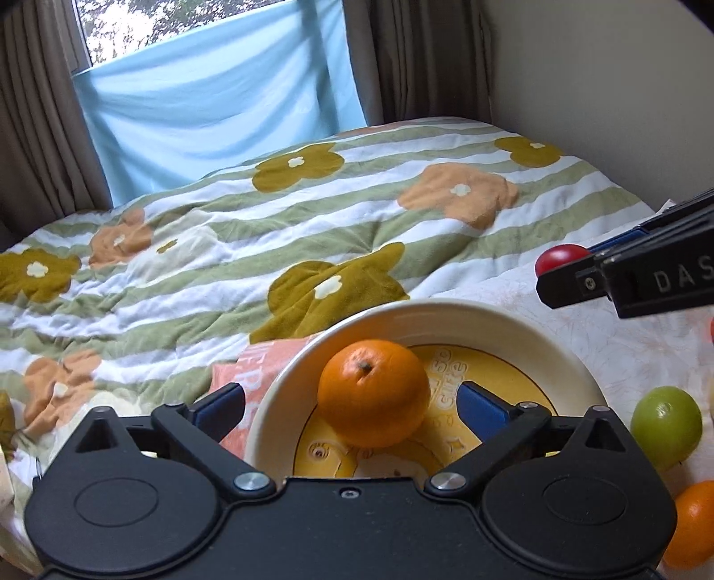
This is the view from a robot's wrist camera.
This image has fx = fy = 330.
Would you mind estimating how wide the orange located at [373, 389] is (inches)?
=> 2.3 in
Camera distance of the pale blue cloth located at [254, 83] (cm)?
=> 105.8 cm
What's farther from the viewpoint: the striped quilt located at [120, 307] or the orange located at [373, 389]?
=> the striped quilt
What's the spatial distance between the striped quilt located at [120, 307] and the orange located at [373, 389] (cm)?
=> 72.4 cm
